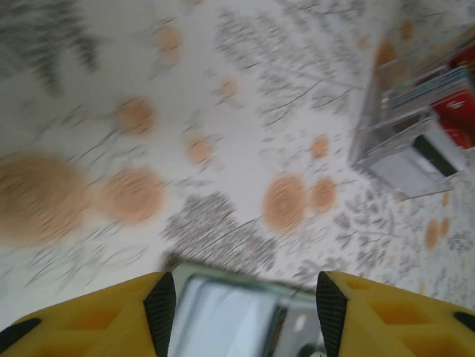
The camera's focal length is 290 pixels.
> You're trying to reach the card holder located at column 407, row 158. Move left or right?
Right.
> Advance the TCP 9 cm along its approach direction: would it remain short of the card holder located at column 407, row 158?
Yep.
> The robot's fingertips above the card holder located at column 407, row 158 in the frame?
Nope.
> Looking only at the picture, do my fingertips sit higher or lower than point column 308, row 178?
Lower.
